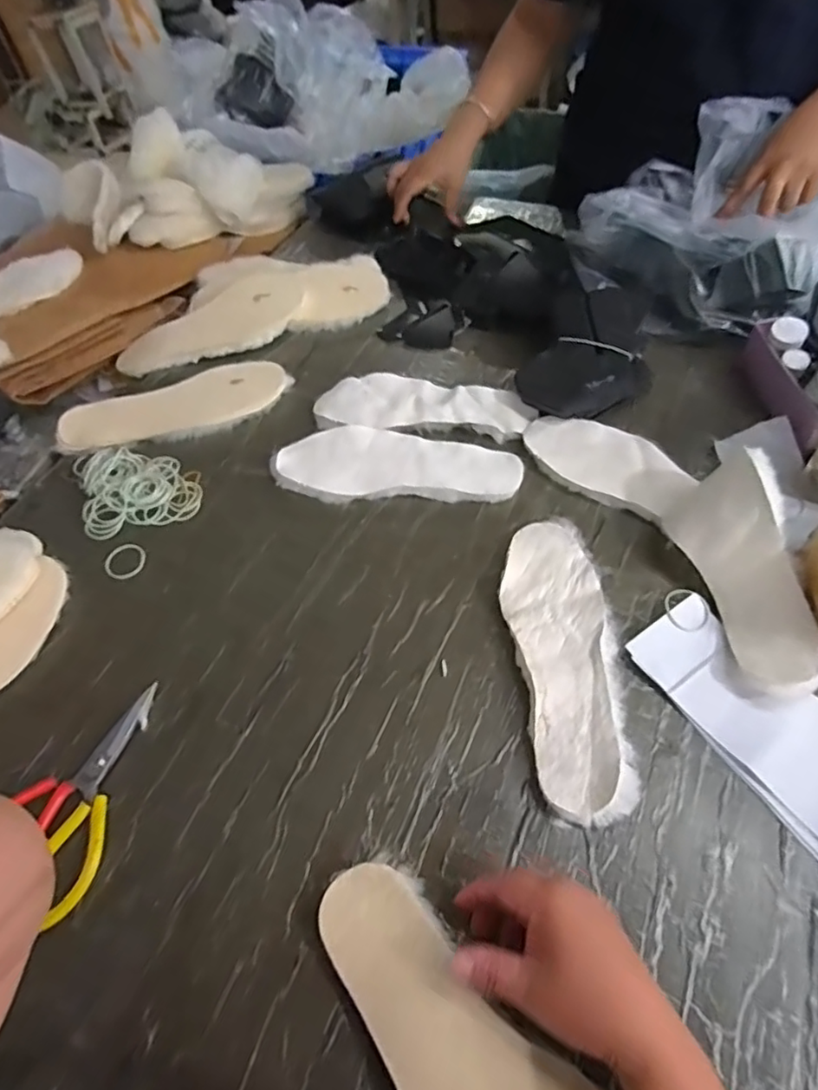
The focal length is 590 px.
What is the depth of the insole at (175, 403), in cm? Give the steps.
Endpoints: (56, 445), (294, 380)
Actual size ≈ 31.0 cm
Size in pixels = √((294 − 56)² + (445 − 380)²) = 247 px
Distance from the camera = focal length × actual size ÷ size in pixels = 590 × 31.0 ÷ 247 = 74.0 cm
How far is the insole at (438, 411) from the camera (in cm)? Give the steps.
Endpoints: (317, 399), (536, 418)
Actual size ≈ 27.1 cm
Size in pixels = √((536 − 317)² + (418 − 399)²) = 220 px
Distance from the camera = focal length × actual size ÷ size in pixels = 590 × 27.1 ÷ 220 = 72.7 cm
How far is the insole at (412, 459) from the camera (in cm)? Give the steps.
Endpoints: (271, 462), (523, 465)
Actual size ≈ 28.9 cm
Size in pixels = √((523 − 271)² + (465 − 462)²) = 252 px
Distance from the camera = focal length × actual size ÷ size in pixels = 590 × 28.9 ÷ 252 = 67.7 cm
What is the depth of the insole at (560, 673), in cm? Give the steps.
Endpoints: (537, 522), (603, 827)
Actual size ≈ 27.8 cm
Size in pixels = √((603 − 537)² + (827 − 522)²) = 312 px
Distance from the camera = focal length × actual size ÷ size in pixels = 590 × 27.8 ÷ 312 = 52.6 cm
